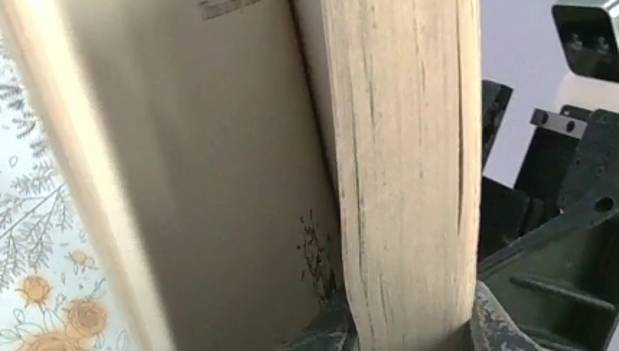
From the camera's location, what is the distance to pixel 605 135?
26.3cm

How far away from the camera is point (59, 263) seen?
0.500 meters

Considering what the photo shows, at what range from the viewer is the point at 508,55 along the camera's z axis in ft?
2.127

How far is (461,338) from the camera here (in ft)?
0.348

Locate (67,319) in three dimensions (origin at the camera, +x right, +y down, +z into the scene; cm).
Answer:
(-16.9, 10.4, 47.5)

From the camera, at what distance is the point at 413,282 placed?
0.105 m

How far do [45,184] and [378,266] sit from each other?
1.588 feet

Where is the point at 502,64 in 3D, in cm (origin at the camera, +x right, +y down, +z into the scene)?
(20.9, -12.1, 65.4)

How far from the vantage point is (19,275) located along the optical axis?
1.560 ft

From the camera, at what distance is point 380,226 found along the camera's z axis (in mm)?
104

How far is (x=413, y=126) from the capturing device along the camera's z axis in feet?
0.331

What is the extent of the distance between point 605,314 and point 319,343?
181 millimetres

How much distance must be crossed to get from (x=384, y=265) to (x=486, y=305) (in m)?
0.025

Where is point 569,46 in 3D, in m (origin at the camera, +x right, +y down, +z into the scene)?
(0.129, -0.065, 0.295)

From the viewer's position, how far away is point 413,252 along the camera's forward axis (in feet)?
0.342
